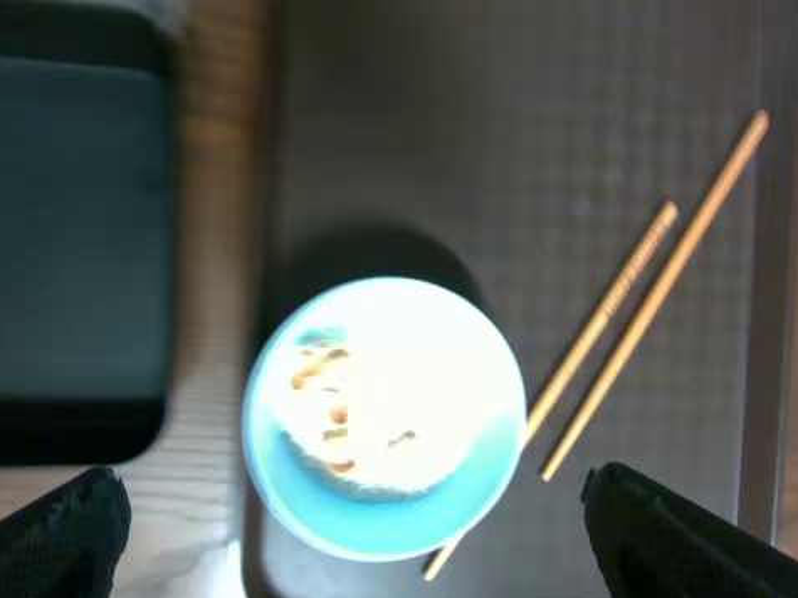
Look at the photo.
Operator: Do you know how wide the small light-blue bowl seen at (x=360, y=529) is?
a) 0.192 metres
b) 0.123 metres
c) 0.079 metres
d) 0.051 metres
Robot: b
